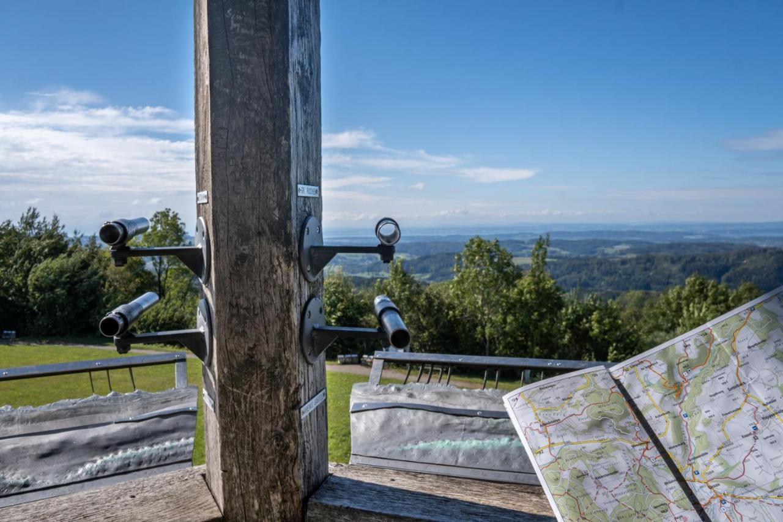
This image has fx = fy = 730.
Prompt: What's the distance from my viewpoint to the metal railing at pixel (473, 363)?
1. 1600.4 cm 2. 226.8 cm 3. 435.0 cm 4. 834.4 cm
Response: 2

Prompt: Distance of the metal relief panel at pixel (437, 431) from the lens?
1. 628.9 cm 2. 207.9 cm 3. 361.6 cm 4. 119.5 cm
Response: 2

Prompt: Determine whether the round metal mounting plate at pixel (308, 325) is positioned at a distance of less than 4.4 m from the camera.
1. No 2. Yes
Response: 2

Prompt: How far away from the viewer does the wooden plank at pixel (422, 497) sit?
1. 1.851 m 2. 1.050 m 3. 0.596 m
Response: 1

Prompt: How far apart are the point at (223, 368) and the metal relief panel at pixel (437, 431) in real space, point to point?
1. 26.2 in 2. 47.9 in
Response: 1

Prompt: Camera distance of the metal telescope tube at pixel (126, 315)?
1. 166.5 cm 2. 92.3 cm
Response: 1

